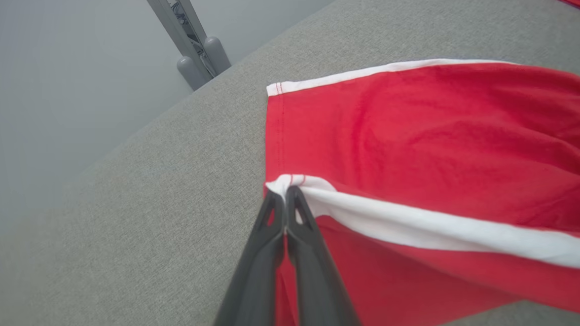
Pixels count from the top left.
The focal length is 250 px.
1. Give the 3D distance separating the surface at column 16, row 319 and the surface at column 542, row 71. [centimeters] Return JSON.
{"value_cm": 53.2}
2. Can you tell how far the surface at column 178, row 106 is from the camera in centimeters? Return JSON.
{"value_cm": 31.3}
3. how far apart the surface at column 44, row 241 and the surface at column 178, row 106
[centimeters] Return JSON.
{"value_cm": 21.0}
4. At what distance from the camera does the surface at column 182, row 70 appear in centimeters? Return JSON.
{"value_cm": 53.7}
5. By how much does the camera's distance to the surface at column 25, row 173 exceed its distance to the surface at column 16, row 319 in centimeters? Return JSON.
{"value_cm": 26.4}
